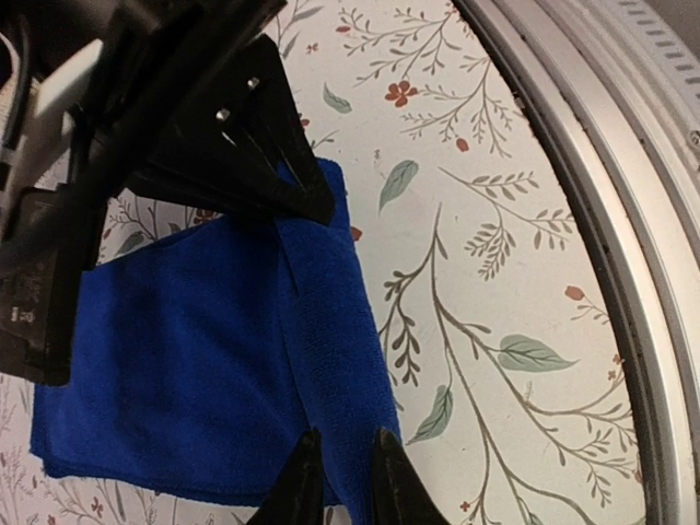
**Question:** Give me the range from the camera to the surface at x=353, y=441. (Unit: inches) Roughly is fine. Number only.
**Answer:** 4

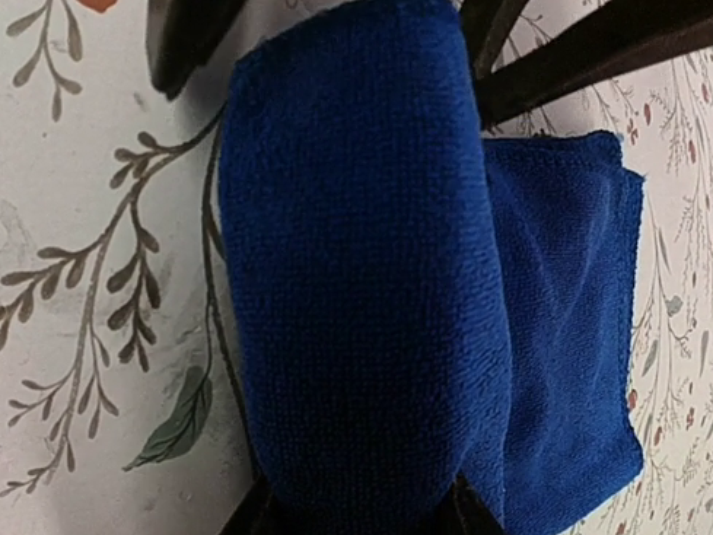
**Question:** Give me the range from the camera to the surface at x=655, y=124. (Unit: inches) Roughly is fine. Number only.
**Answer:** 9

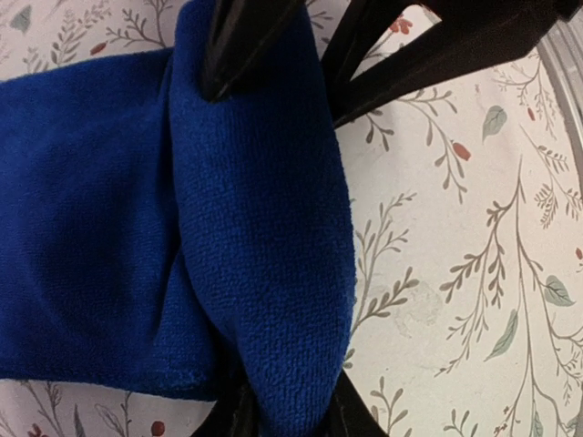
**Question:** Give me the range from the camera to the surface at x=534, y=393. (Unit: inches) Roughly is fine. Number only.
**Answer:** 4

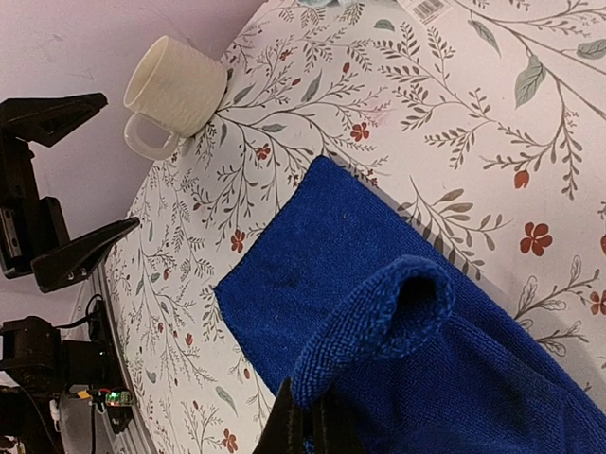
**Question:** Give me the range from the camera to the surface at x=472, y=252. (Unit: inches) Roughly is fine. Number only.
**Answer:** 6

